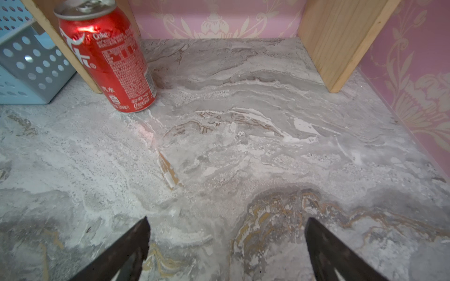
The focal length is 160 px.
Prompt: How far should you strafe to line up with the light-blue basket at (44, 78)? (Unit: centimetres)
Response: 27.1 cm left

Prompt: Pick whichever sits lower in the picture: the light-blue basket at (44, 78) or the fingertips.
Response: the fingertips

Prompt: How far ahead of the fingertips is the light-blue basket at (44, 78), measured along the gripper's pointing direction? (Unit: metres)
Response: about 0.182 m

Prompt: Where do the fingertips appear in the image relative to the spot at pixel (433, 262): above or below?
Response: above

